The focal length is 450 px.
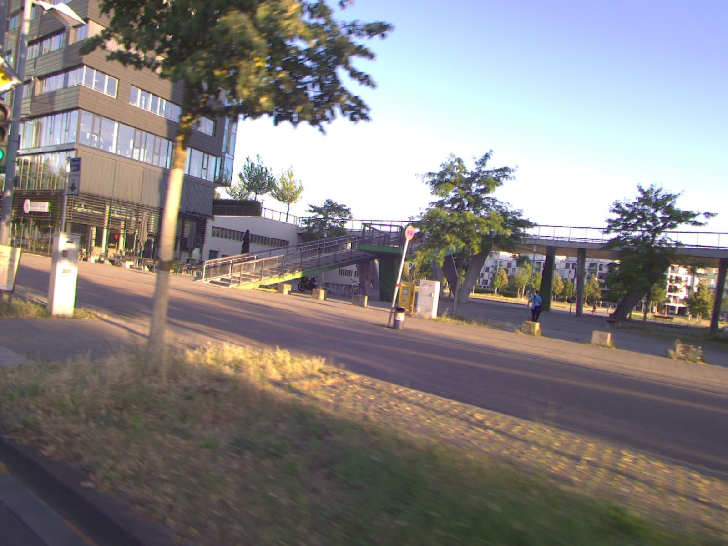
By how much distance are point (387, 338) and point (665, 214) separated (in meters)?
24.3

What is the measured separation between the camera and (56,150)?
118 ft

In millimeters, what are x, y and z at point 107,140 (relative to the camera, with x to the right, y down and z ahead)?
(-23906, -11917, 43349)

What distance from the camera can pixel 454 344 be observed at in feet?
40.3

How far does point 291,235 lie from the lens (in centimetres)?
5365

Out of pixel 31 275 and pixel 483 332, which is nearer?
pixel 483 332

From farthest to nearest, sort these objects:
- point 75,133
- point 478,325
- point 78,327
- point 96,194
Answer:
point 75,133
point 96,194
point 478,325
point 78,327

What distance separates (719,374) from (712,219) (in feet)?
68.0

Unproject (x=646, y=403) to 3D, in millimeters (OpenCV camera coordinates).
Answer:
(4959, 2200, 7615)

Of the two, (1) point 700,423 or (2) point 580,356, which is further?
(2) point 580,356

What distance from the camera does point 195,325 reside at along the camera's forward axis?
11143 mm

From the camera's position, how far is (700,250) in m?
31.9

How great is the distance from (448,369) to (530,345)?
5.78 metres

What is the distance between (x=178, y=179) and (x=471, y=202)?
15.7 m

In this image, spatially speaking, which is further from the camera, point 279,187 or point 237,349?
point 279,187

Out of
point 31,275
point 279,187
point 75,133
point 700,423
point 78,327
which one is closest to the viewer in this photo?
point 700,423

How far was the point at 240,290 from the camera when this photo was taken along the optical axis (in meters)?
22.9

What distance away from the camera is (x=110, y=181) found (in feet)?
120

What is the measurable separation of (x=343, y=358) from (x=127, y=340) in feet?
12.6

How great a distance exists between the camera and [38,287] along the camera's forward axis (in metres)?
15.6

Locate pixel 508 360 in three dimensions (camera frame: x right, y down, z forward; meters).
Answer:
(3.45, 2.02, 10.55)

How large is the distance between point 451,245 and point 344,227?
26.8m

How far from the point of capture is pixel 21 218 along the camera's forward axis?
1529 inches
